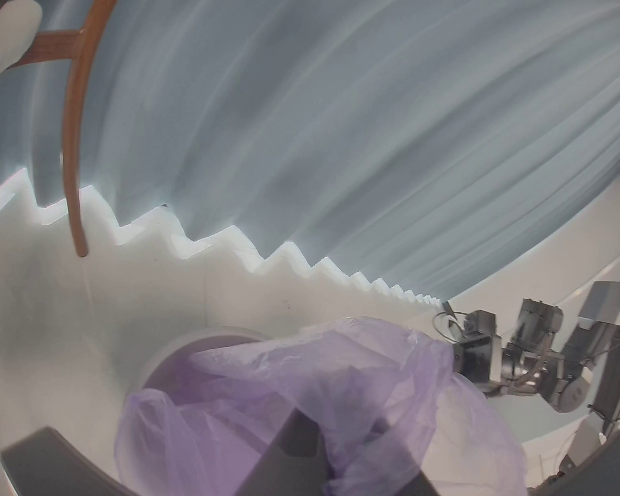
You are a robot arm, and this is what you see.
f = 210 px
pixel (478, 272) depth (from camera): 139cm
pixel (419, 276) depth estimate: 118cm
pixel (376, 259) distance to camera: 82cm
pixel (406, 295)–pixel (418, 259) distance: 46cm
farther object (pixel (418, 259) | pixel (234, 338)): pixel (418, 259)
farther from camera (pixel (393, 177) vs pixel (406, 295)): pixel (406, 295)
